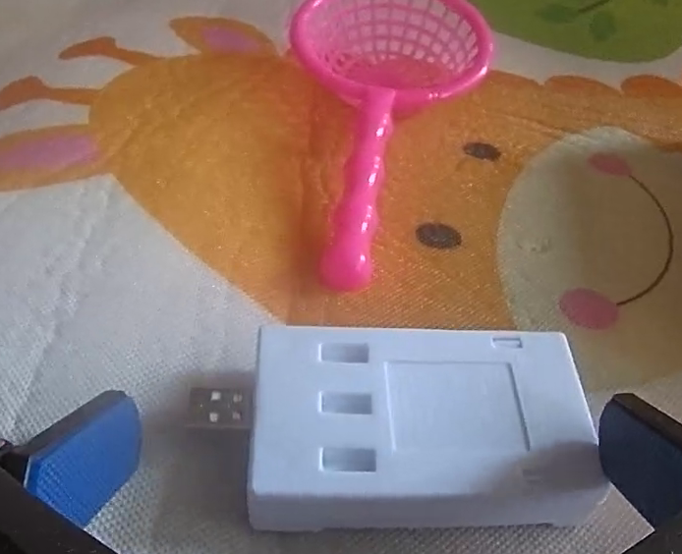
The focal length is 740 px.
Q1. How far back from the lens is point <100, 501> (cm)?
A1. About 11.5 cm.

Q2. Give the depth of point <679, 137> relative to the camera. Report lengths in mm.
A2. About 307 mm.

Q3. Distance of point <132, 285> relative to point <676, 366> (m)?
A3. About 0.157 m.

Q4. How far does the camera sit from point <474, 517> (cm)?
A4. About 13.3 cm.

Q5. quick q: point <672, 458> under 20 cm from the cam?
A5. Yes.

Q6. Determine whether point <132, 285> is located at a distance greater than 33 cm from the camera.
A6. No.

